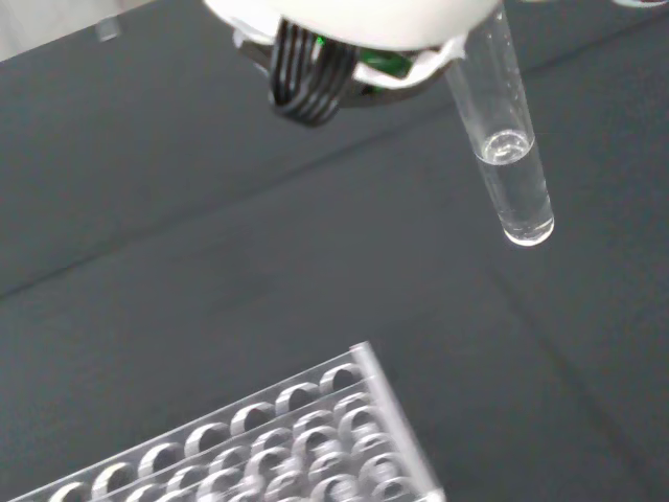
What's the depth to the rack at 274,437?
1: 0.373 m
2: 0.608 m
1
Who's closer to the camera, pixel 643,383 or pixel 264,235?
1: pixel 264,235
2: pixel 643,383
2
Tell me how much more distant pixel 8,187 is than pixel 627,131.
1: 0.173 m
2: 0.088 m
2
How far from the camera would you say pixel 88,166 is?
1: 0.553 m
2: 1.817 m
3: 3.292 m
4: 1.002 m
1
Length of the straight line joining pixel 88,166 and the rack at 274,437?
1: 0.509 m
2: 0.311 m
2
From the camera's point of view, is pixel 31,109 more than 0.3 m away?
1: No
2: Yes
2
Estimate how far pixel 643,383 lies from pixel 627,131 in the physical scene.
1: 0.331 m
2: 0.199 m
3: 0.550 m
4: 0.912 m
2
